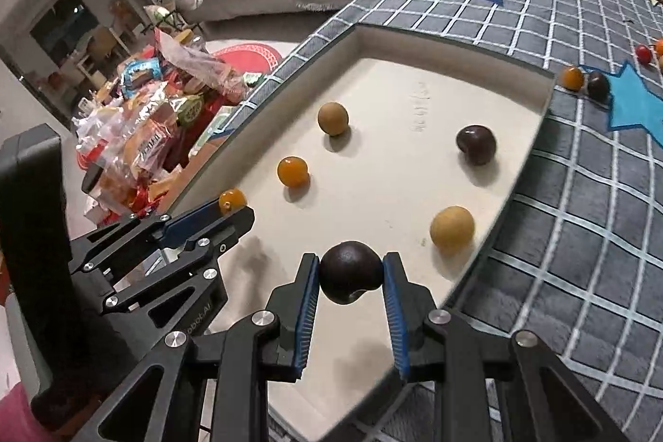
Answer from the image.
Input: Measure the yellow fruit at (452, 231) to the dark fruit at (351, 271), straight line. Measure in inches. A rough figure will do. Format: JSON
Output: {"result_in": 3}
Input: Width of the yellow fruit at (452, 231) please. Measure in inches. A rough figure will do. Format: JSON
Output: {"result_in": 1}
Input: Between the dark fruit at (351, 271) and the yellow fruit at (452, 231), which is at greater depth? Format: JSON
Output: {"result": "yellow fruit"}
